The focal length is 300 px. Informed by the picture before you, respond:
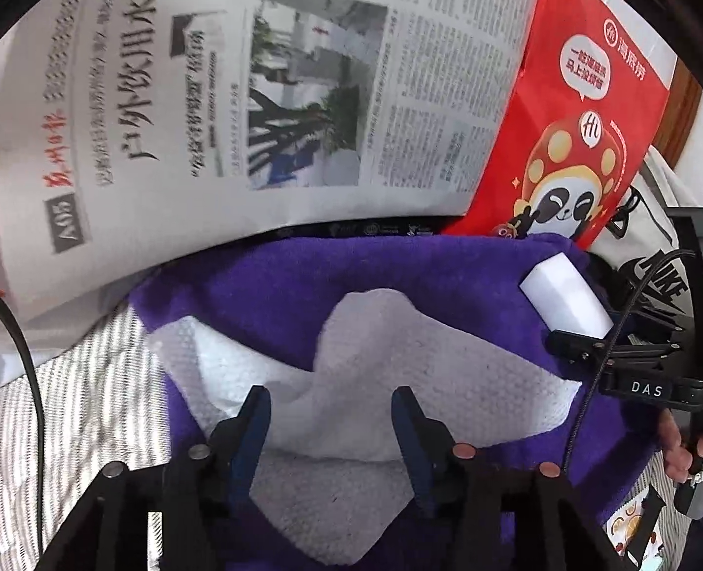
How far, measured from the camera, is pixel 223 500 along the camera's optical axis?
5.5 centimetres

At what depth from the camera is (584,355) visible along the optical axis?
155mm

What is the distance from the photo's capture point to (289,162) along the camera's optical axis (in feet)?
0.46

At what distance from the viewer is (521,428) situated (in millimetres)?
102

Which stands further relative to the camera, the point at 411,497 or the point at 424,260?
the point at 424,260

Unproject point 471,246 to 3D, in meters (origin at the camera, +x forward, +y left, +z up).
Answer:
(0.202, -0.085, 0.029)

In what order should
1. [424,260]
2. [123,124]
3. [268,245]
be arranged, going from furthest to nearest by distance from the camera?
[424,260], [268,245], [123,124]

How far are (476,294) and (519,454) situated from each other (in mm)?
116

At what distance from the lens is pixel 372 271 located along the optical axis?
17.7cm

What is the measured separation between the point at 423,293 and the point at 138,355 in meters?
0.18

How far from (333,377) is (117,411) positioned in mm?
120

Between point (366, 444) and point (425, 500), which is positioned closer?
point (425, 500)

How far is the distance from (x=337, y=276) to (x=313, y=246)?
0.02 m

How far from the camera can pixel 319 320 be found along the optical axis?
0.531 feet

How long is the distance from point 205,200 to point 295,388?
9.2 centimetres

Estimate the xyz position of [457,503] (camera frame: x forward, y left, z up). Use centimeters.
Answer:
(5.8, -2.8, -5.3)

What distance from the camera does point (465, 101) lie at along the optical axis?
5.68 inches

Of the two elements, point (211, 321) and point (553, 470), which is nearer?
point (553, 470)

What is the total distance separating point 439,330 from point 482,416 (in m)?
0.04

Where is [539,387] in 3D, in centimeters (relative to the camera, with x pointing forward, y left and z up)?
(9.8, -7.6, -3.8)

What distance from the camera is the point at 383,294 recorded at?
132 mm

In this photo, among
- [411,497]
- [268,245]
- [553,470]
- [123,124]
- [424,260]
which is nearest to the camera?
[553,470]

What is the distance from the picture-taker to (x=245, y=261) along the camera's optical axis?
0.15m
